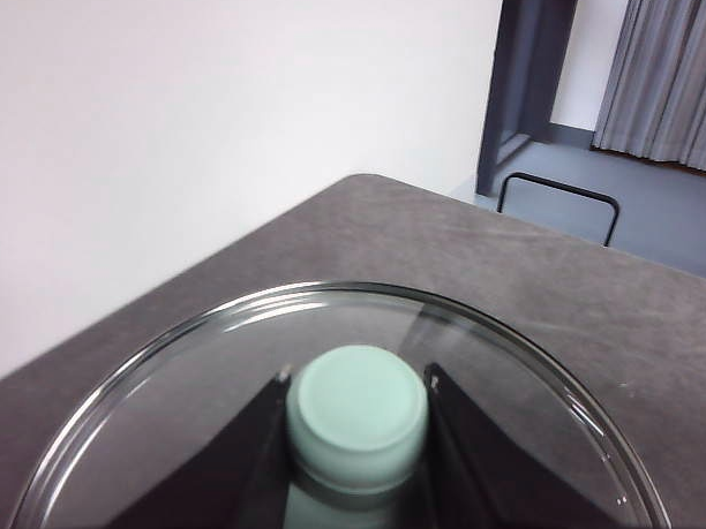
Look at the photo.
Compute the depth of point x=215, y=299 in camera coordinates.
649 millimetres
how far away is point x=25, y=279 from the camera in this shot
525 millimetres
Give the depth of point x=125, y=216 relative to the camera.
595 millimetres
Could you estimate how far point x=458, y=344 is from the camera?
176 millimetres
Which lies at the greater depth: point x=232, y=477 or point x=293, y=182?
point x=293, y=182
